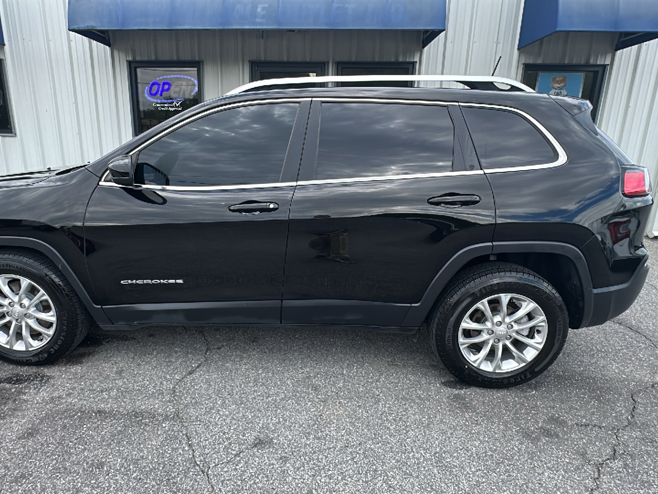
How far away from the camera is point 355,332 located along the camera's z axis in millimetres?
3491

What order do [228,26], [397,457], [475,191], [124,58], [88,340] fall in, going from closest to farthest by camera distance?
[397,457]
[475,191]
[88,340]
[228,26]
[124,58]

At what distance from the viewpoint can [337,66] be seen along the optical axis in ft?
22.0

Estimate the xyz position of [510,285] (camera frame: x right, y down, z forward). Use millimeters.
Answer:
(1085, 230, 2658)

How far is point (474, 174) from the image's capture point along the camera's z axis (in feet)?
8.59

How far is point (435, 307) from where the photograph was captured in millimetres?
2803

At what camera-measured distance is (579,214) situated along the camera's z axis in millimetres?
2605

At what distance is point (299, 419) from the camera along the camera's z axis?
2429 mm

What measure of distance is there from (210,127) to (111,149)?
17.2ft

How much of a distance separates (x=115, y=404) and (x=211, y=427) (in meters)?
0.64

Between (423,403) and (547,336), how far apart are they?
0.88 meters

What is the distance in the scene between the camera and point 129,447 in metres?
2.12

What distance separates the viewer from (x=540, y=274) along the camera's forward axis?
297 cm

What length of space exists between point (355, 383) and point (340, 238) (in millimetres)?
980

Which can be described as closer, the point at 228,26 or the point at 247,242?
the point at 247,242

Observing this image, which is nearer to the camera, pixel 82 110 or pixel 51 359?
pixel 51 359

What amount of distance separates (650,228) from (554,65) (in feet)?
10.1

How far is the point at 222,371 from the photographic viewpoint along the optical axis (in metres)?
2.84

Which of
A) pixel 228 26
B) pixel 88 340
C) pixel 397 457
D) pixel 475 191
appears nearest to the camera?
pixel 397 457

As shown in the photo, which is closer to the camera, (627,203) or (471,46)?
(627,203)

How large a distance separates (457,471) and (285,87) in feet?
10.1

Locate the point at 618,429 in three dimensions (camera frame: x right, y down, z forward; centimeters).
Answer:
(161, 102, 252)

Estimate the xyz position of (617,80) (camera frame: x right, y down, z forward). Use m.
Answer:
(4.38, -2.54, 6.87)
